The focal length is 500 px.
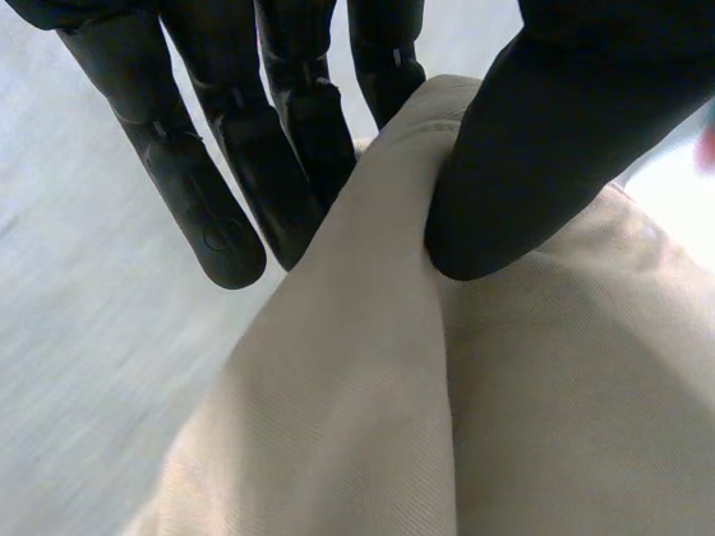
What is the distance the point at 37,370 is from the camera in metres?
0.47

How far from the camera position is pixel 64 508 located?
0.45m

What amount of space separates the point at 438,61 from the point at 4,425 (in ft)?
2.36

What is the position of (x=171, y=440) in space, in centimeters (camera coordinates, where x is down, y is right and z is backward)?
(17.3, -18.5, -49.7)

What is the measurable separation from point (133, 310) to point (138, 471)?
0.16 metres

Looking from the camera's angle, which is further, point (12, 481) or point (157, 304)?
point (157, 304)

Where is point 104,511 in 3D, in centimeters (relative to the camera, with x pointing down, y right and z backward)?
(22.5, -23.5, -46.0)

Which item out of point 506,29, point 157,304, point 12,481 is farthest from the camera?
point 506,29

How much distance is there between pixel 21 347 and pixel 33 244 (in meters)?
0.10

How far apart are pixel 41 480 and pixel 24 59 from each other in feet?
1.43

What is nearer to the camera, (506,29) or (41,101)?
(41,101)

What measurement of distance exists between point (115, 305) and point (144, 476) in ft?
0.56

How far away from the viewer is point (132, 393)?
1.629 feet

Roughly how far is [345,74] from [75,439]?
1.798 ft

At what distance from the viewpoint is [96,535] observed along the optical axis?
453mm

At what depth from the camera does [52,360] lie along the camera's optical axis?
48.0 centimetres

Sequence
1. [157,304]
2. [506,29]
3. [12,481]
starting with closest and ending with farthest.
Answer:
[12,481] < [157,304] < [506,29]

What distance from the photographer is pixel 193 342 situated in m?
0.53

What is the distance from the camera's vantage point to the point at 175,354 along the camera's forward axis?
522 millimetres

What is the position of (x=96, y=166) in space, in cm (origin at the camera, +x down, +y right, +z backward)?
(-11.0, -28.2, -54.6)

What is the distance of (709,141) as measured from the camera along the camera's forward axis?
59.1cm

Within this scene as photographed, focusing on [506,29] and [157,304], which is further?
[506,29]

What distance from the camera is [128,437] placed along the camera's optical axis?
1.589ft
